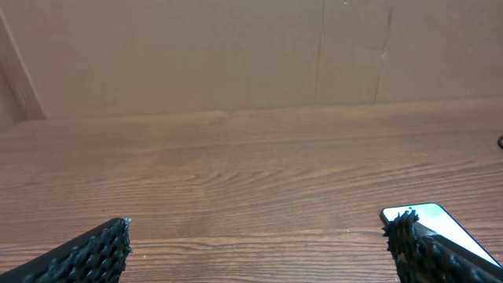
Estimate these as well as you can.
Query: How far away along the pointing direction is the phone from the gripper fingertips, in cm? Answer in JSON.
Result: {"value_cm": 14.2}
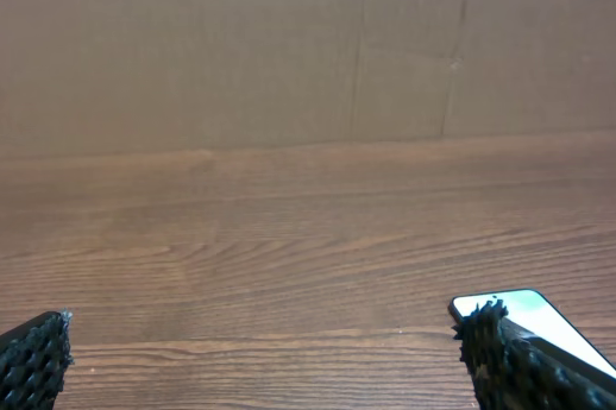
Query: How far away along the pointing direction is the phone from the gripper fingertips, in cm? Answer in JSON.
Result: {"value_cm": 12.9}
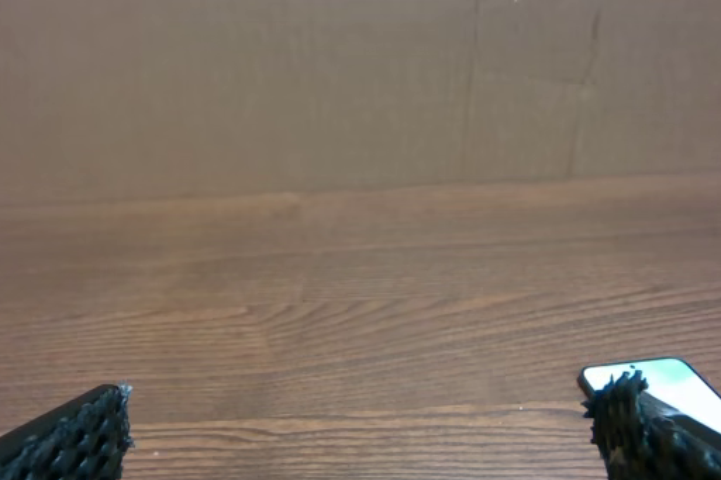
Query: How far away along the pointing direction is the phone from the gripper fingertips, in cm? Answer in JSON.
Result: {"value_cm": 13.7}
